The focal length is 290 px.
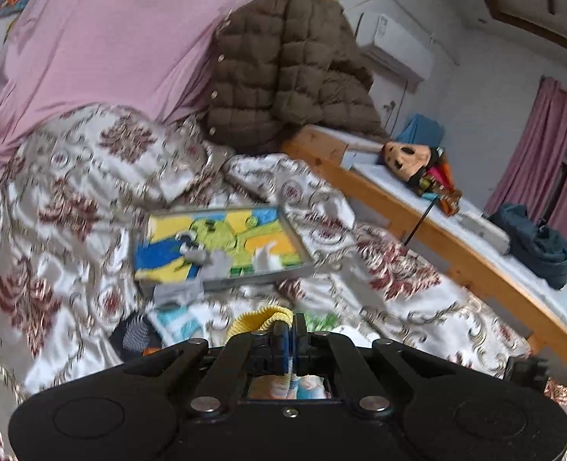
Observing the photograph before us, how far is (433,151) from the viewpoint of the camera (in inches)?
30.78

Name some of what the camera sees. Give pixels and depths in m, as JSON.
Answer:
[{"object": "dark striped sock", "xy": [135, 335], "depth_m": 0.383}]

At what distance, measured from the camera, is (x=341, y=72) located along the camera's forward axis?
96.4cm

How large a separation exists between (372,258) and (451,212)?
0.320 m

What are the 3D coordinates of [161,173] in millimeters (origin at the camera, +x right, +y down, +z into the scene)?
(-328, -159, 722)

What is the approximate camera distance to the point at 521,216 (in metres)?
0.678

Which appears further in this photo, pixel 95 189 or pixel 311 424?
pixel 95 189

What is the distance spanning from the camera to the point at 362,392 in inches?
2.39

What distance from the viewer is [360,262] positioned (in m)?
0.611

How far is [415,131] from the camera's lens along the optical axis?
230.8 cm

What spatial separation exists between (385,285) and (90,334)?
56.6cm

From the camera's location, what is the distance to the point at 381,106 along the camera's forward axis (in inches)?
79.56

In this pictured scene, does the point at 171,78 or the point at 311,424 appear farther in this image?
the point at 171,78

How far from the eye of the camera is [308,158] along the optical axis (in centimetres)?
89.3

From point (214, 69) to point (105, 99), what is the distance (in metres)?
0.421

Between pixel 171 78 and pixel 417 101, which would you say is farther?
pixel 417 101

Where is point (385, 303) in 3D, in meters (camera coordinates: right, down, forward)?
(0.213, 0.150, 0.561)

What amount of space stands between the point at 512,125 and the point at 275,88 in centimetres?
262.9
